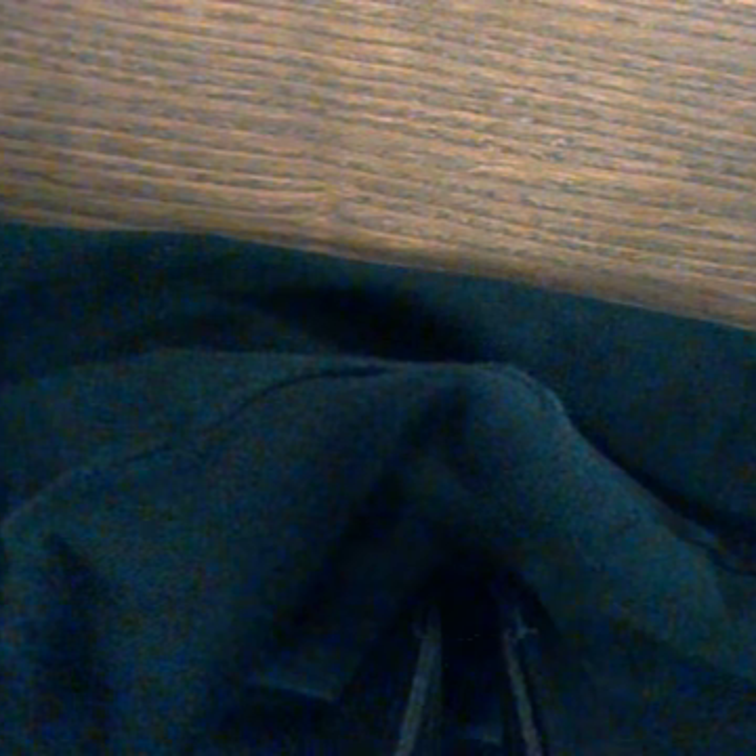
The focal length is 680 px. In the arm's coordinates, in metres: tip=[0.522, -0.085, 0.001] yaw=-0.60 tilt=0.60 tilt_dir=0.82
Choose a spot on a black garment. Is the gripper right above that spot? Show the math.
Black garment: pixel (215, 471)
Spot straight below the gripper: (465, 611)
Error right in the picture ≈ -0.036 m
Error up in the picture ≈ 0.020 m
Picture right, in the arm's axes = (cos(yaw), sin(yaw)) = (cos(-0.60), sin(-0.60)) = (0.825, -0.565)
Picture up, in the arm's axes = (-sin(yaw), cos(yaw)) = (0.565, 0.825)
Move = error right * picture right + error up * picture up = -0.036 * (0.825, -0.565) + 0.020 * (0.565, 0.825) = (-0.018, 0.037) m
Goal = tip + move = (0.522, -0.085) + (-0.018, 0.037) = (0.504, -0.048) m
Length of the move = sqrt((-0.018)^2 + 0.037^2) = 0.041 m
Lined up (within 0.02 m)? 0.041 >= 0.02, so no
